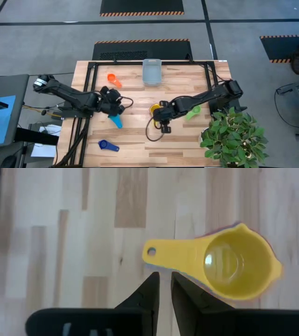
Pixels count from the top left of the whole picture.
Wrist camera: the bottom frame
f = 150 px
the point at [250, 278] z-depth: 17 centimeters
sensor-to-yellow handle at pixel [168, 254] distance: 18 centimeters
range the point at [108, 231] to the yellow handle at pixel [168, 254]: 10 centimeters
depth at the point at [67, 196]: 23 centimeters
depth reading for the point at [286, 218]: 22 centimeters
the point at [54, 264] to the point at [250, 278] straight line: 27 centimeters
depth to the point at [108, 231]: 23 centimeters
